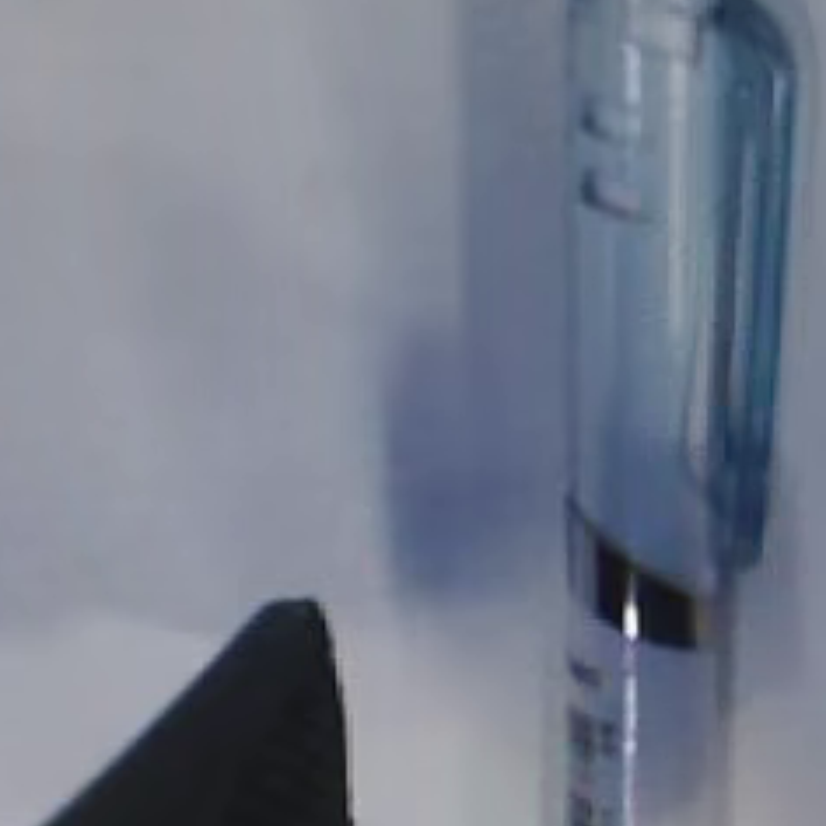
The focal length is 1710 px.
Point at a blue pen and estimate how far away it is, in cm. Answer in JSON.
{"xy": [684, 68], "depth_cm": 11.6}
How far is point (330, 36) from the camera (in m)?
0.124
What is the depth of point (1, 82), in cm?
12.7
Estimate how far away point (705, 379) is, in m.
0.123
